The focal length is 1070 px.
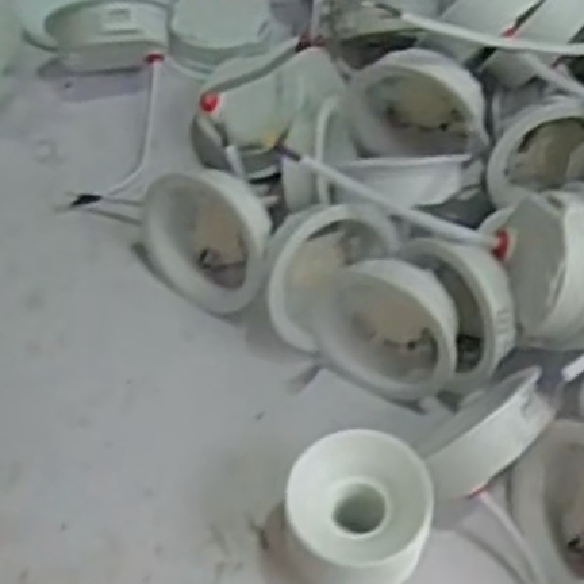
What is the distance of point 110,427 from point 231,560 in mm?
87

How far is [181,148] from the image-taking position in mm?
599

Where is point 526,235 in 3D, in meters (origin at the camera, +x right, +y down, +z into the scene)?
(0.103, -0.025, 0.474)

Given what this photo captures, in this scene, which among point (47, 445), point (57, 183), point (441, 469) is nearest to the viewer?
point (441, 469)

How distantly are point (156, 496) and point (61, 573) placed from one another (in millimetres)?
53

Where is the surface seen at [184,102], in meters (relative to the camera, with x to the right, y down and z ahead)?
(-0.061, -0.107, 0.605)

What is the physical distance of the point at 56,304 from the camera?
53.8 cm

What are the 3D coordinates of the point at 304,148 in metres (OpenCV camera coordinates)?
(0.006, -0.068, 0.508)

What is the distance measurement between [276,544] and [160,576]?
5.3cm

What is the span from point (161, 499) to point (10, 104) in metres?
0.259

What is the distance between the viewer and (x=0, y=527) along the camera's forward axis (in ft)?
1.539

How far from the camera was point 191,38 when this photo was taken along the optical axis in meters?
0.617

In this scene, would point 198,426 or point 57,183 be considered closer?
point 198,426

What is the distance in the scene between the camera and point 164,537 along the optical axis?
0.468 metres

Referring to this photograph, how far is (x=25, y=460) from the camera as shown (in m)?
0.489

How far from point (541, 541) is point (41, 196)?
31.1 cm

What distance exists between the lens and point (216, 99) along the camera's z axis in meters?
0.572

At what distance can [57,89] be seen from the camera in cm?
61.8

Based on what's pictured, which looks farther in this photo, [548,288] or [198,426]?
[198,426]

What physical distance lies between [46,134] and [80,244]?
83 millimetres

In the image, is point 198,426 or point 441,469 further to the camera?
point 198,426

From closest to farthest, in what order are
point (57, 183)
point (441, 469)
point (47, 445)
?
point (441, 469)
point (47, 445)
point (57, 183)

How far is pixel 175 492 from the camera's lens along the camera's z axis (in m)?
0.478
